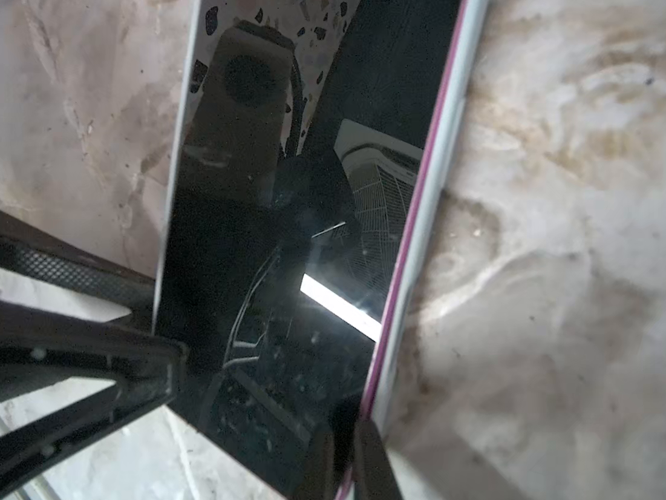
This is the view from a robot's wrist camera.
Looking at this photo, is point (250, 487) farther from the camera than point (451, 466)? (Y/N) Y
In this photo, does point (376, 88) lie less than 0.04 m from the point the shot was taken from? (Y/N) N
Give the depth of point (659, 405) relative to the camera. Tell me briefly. The camera is 0.078 m from point (659, 405).
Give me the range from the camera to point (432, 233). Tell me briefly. That's 0.094 m.
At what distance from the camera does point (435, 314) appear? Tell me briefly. Roughly 0.097 m from the viewpoint.
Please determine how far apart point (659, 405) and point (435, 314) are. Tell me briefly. Around 0.044 m.
